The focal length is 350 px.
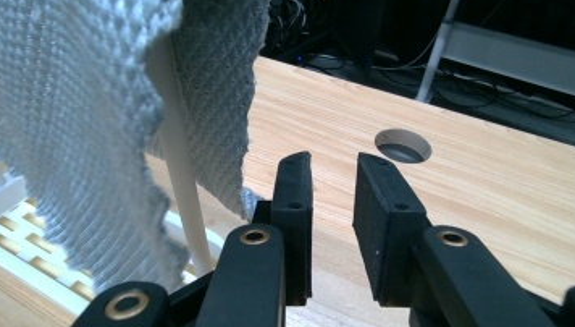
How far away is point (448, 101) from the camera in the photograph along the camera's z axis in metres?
1.63

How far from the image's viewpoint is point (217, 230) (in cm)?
22.9

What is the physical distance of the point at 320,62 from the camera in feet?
6.11

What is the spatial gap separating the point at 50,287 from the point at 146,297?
158 mm

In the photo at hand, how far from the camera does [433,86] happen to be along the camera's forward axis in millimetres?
1713

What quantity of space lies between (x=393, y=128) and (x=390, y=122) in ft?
0.03

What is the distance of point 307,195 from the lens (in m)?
0.08

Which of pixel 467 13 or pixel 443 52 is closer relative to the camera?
pixel 443 52

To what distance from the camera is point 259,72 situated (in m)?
0.40

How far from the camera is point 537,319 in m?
0.05

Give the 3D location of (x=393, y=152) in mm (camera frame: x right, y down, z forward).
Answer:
(91, -9, 296)

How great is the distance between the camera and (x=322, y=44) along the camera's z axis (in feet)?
6.22

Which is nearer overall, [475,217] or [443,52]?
[475,217]

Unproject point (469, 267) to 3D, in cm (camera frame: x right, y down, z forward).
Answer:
(3.2, 1.8, 5.9)

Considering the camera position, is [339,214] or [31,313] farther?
[339,214]

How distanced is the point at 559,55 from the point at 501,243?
4.355 ft

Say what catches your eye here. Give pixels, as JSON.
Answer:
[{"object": "cloth", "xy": [67, 99]}, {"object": "rack", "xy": [176, 148]}]

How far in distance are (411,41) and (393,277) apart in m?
1.88
